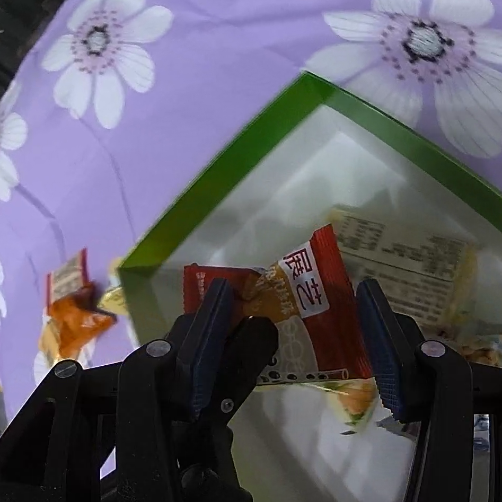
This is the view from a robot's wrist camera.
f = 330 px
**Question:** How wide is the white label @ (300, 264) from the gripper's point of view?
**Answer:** 0.013 m

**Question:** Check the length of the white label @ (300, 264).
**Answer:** 0.027 m

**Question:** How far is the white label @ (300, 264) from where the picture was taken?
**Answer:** 0.127 m

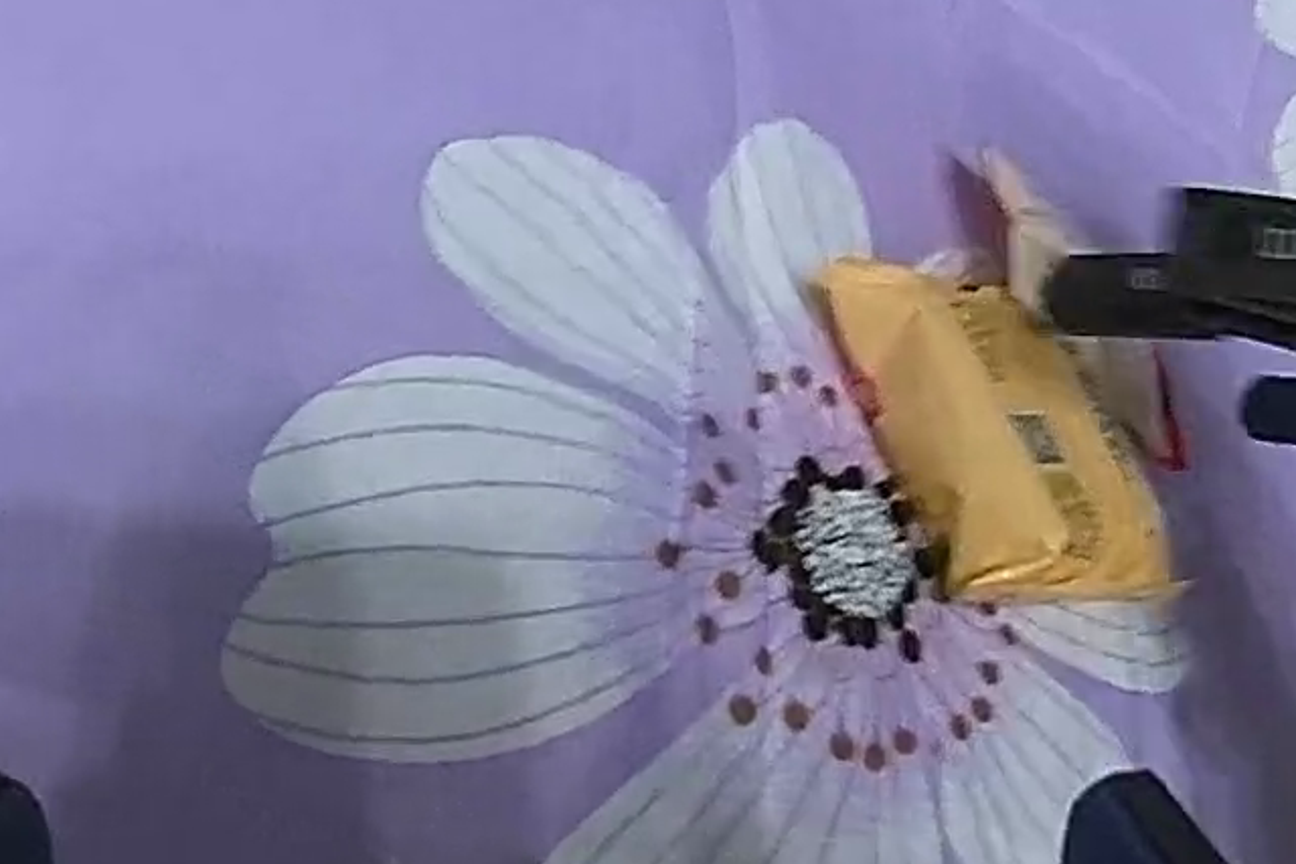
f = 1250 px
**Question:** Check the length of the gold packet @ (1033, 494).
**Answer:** 0.080 m

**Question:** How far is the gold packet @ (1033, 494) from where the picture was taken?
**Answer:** 0.249 m

